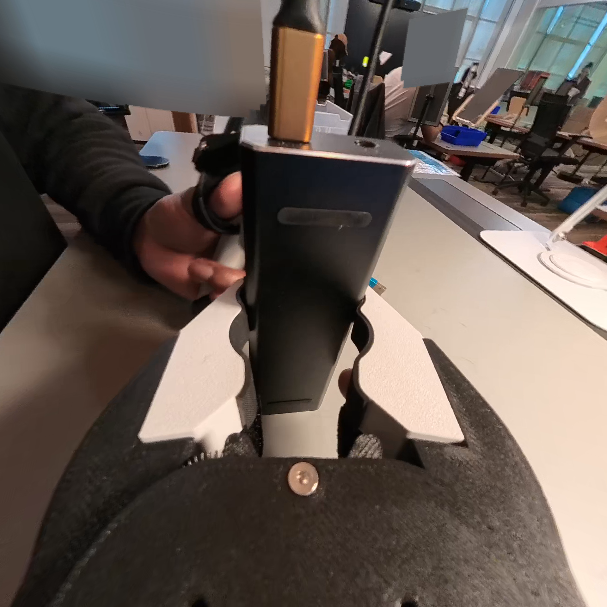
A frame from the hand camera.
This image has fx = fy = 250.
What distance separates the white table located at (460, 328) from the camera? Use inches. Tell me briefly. 10.4 inches from the camera.
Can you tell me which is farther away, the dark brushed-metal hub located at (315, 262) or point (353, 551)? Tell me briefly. The dark brushed-metal hub located at (315, 262) is the more distant one.
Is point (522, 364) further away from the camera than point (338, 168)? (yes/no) yes
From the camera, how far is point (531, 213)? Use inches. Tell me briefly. It's 122.5 inches away.
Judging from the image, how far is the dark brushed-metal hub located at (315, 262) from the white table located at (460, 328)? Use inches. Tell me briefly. Looks like 9.4 inches.
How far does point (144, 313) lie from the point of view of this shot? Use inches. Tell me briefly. It's 9.1 inches away.
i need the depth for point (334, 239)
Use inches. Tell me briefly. I'd say 3.4 inches.
